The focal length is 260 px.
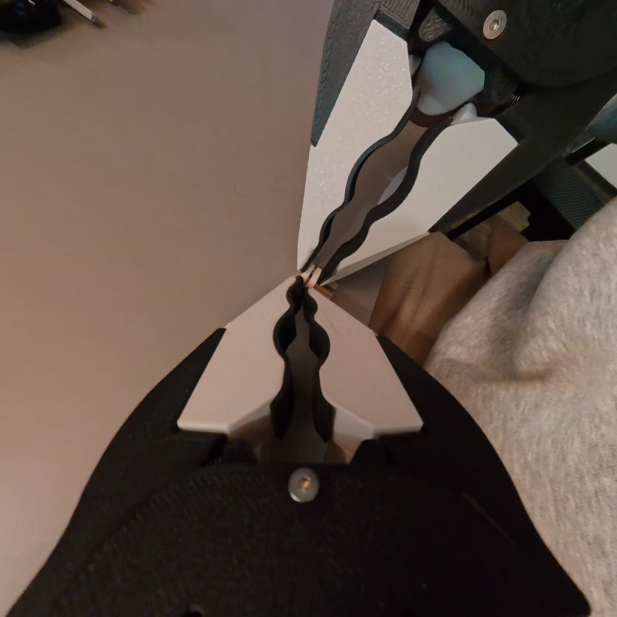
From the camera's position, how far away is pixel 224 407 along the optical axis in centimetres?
6.9

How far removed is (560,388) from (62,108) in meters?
0.278

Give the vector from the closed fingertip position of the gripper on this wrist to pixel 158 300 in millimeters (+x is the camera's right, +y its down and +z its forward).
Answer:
(-74, 11, -25)

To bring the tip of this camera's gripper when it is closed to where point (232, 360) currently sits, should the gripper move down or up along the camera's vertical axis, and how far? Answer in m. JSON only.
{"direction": "down", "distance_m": 0.031}

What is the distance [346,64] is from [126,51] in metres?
0.159

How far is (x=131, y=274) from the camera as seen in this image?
0.126 meters

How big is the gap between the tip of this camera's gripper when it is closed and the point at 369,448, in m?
0.105

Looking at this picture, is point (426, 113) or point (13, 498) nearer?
point (13, 498)

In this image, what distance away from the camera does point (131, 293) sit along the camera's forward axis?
12.4 centimetres

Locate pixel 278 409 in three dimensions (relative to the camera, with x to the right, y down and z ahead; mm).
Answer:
(-8, 27, 70)

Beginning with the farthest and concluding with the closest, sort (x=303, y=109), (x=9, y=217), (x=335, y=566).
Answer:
(x=303, y=109)
(x=9, y=217)
(x=335, y=566)

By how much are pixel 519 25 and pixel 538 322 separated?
0.123 meters

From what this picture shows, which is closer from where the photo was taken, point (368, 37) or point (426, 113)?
point (368, 37)

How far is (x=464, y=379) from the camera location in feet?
0.465

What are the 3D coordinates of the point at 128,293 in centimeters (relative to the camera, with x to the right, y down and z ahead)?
(-8.6, -0.7, 12.4)

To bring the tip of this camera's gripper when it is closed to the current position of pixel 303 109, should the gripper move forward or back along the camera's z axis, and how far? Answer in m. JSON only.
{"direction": "forward", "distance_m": 0.048}

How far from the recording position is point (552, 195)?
27.7cm

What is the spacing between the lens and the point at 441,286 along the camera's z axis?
213mm

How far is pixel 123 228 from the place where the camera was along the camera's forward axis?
13.1cm

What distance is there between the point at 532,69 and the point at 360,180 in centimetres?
13.0

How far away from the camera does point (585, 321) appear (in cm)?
12.3

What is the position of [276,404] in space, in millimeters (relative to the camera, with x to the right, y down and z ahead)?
(-9, 26, 70)

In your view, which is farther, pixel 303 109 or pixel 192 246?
pixel 303 109

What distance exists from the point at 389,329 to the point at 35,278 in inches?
7.52

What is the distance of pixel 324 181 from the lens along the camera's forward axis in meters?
0.114

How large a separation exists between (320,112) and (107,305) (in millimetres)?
124

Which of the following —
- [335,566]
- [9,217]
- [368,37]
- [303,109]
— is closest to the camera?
[335,566]
